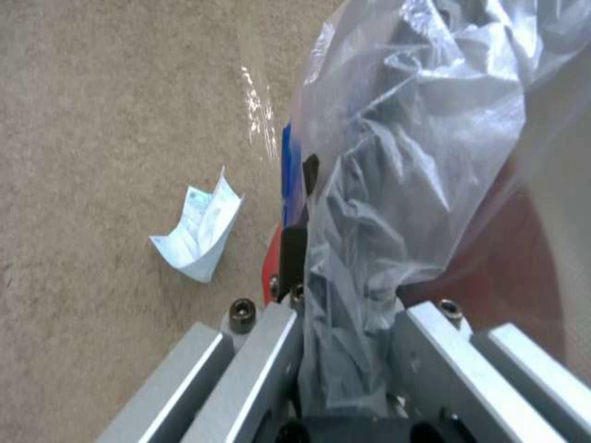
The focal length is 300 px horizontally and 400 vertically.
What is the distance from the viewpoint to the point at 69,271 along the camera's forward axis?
344mm

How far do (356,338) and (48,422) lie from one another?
1.209 feet

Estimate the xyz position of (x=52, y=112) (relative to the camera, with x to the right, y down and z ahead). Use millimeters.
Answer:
(-321, -106, 391)

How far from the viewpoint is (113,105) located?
41.6 cm

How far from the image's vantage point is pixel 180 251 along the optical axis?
0.37 meters

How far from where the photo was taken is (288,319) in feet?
0.28

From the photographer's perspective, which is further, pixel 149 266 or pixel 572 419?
pixel 149 266

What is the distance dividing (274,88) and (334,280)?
44.9cm

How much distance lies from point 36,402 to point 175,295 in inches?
5.98

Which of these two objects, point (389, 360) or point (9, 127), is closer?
point (389, 360)

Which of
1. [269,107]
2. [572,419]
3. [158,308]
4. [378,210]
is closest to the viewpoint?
[572,419]

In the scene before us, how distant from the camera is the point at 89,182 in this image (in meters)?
0.38

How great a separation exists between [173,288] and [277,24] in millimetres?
387

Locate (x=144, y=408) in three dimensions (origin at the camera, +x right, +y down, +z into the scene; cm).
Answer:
(-3.2, 3.0, 6.2)

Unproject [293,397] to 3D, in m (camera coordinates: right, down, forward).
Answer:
(-0.001, 0.040, 0.090)

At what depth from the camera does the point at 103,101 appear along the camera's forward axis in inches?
16.27

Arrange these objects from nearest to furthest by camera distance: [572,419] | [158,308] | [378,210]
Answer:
[572,419]
[378,210]
[158,308]

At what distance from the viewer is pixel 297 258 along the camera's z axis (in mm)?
112

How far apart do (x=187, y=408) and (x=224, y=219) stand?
295 millimetres

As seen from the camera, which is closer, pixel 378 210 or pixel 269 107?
pixel 378 210

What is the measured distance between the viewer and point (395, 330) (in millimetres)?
90

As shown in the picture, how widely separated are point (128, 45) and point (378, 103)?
48.8 centimetres

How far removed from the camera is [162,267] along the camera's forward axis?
1.222 feet
